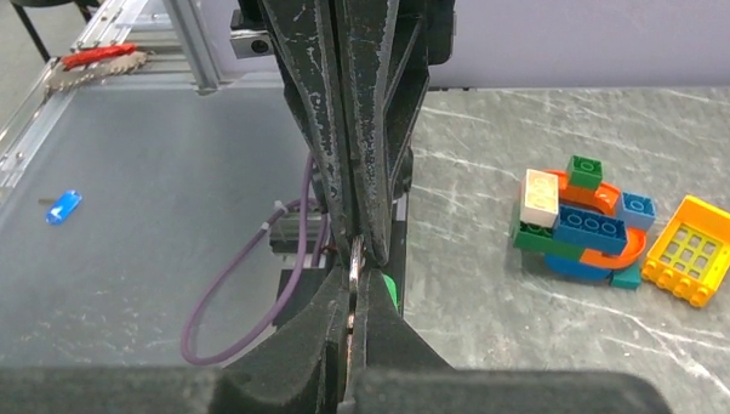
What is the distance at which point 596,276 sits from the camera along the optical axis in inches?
19.85

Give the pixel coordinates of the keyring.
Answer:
(353, 262)

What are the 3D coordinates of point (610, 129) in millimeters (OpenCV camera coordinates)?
(307, -97, 649)

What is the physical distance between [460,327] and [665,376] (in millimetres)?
182

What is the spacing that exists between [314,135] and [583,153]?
566 millimetres

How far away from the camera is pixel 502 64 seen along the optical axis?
2.406ft

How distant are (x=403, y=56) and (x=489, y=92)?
23.28 inches

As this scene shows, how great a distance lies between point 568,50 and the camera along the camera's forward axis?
2.320ft

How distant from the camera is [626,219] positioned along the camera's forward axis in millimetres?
509

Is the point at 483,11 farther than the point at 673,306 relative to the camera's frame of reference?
Yes

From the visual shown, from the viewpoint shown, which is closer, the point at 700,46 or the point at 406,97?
the point at 406,97

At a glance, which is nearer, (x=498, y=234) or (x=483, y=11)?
(x=498, y=234)

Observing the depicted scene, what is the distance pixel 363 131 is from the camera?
0.133 m

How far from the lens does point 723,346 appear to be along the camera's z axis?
1.515 feet

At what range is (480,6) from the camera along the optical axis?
67.2 cm

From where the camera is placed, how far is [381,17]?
129 millimetres

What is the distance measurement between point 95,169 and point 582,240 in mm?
589

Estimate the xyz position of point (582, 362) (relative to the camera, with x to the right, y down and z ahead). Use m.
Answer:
(0.196, 0.140, 0.466)
